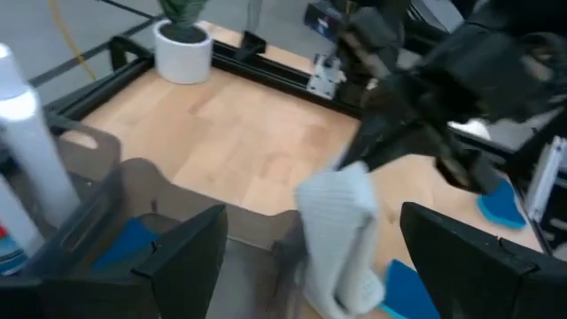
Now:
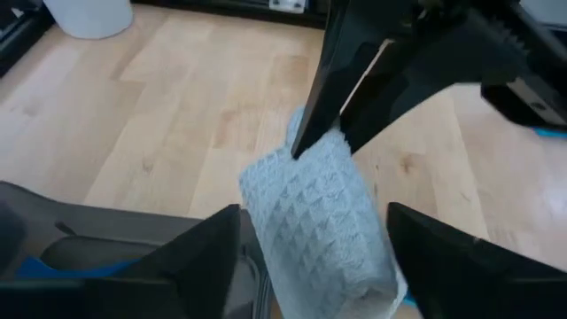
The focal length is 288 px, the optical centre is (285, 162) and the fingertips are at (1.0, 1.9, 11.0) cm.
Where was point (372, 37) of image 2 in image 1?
[385, 125]
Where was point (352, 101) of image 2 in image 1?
[367, 151]
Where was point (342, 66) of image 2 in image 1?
[368, 134]
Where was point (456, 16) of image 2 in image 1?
[420, 124]
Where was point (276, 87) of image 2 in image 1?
[305, 145]
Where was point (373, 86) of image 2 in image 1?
[377, 147]
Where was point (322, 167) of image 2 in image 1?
[352, 175]
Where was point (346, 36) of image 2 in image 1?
[374, 122]
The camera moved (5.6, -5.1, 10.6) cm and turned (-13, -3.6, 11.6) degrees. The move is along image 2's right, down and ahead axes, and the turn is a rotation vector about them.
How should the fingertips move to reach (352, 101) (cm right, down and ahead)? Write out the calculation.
In image 1: (367, 151)
Lens distortion: small
Corrected for the turn = (367, 151) rotated by (13, 3.6, -11.6) degrees = (380, 64)
Parallax in y = 64 - 101 = -37 px
Pixels from centre = 64 - 162 = -98 px
Depth = (focal length · move down - pixels from centre · move ahead) / parallax = (288 · (-5.1) - (-98) · 10.6) / (-37) = (-1468.8 - (-1038.8)) / (-37) = -430 / (-37) = 11.6 cm
Right of the camera = (x - centre x) · depth / focal length = (352 - 285) · 11.6 / 288 = 2.7 cm
Down from the camera = (y - centre y) · depth / focal length = (101 - 162) · 11.6 / 288 = -2.5 cm
Offset = (right, down, depth) - fingertips = (2.7, -2.5, 11.6) - (1.0, 1.9, 11.0) = (1.7, -4.4, 0.6) cm
Would closing now pinch that exact spot? no
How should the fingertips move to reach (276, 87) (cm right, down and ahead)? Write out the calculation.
In image 1: (305, 145)
Lens distortion: small
Corrected for the turn = (305, 145) rotated by (13, 3.6, -11.6) degrees = (314, 72)
Parallax in x = 314 - 276 = 38 px
Pixels from centre = 314 - 285 = 29 px
Depth = (focal length · move right - pixels from centre · move ahead) / parallax = (288 · 5.6 - 29 · 10.6) / 38 = (1612.8 - 307.4) / 38 = 1305.4 / 38 = 34.4 cm
Right of the camera = (x - centre x) · depth / focal length = (276 - 285) · 34.4 / 288 = -1.1 cm
Down from the camera = (y - centre y) · depth / focal length = (87 - 162) · 34.4 / 288 = -9.0 cm
Offset = (right, down, depth) - fingertips = (-1.1, -9.0, 34.4) - (1.0, 1.9, 11.0) = (-2.1, -10.9, 23.4) cm
Would closing now pinch that exact spot? no
